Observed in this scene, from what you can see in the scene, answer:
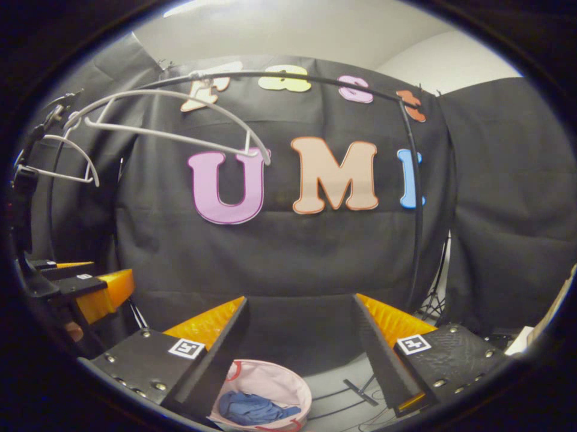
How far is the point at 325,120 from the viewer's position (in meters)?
0.69

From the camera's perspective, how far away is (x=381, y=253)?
0.71 metres

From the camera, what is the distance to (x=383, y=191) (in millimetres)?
719

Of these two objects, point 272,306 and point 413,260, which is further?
point 272,306

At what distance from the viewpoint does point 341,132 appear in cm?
69.2

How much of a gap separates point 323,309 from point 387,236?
0.43 meters

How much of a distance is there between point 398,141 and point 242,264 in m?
0.90

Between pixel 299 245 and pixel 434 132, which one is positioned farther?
pixel 434 132

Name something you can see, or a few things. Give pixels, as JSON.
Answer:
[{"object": "dark curved rail", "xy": [333, 78]}, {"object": "pink hamper", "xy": [285, 378]}]

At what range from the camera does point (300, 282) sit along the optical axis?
2.188ft

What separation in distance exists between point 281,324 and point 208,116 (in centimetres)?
97.7

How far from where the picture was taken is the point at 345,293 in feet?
2.25

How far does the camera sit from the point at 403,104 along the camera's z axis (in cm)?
35.2

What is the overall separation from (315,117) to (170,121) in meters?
0.61

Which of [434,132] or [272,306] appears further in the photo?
[434,132]

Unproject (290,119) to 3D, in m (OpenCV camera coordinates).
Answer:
(0.003, -0.432, 0.668)

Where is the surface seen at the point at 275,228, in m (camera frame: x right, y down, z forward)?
(-0.045, 0.051, 0.668)

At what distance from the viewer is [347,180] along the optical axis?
0.69m
